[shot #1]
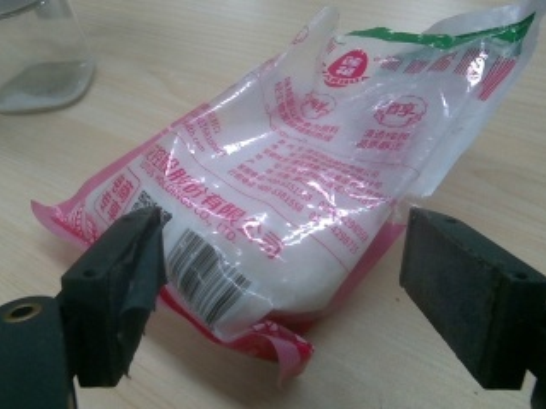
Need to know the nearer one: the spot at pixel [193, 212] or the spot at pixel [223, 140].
The spot at pixel [193, 212]
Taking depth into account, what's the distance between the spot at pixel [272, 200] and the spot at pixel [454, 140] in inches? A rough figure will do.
3 inches
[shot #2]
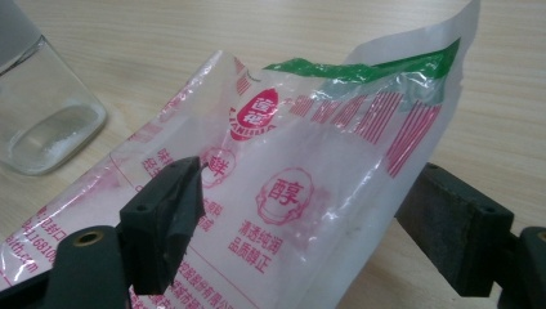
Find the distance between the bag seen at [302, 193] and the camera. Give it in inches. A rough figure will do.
3 inches
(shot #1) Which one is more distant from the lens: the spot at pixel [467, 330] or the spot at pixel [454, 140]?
The spot at pixel [454, 140]
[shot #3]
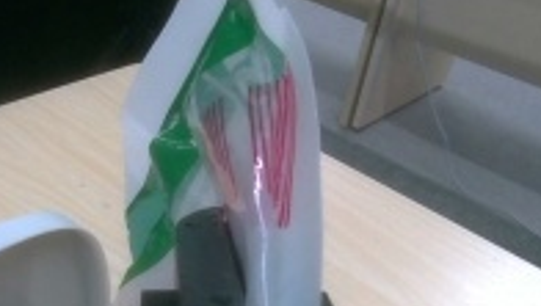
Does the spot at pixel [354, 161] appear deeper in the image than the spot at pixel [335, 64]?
No
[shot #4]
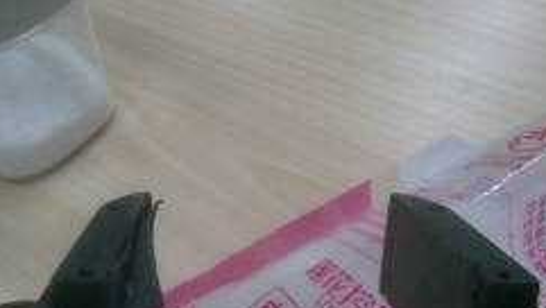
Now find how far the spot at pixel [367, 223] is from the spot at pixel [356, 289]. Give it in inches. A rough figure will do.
1 inch
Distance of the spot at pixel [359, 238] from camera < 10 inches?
Yes
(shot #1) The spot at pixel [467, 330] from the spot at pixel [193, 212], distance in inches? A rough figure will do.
3 inches
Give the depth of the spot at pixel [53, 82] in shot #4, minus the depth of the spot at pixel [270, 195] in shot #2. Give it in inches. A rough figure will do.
4 inches
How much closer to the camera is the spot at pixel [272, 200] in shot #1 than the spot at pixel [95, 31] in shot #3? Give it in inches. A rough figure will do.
35 inches
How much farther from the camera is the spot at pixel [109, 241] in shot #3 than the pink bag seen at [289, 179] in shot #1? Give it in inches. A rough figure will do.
11 inches
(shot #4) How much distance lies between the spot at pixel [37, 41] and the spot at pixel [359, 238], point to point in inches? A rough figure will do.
5 inches
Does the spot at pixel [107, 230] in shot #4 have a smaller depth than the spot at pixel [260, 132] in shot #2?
Yes
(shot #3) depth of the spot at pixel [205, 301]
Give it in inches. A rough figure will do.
3 inches
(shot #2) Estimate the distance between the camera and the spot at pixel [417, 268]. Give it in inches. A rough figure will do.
5 inches
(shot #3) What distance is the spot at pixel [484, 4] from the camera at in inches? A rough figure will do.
64 inches
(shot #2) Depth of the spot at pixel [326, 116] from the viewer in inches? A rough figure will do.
4 inches
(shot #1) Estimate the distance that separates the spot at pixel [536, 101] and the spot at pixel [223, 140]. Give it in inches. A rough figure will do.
9 inches
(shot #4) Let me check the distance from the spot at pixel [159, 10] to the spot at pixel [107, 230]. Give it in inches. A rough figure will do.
10 inches
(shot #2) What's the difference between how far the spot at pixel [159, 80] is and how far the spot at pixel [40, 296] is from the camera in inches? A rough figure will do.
7 inches
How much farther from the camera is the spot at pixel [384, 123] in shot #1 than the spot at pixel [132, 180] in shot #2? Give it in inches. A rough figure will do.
2 inches
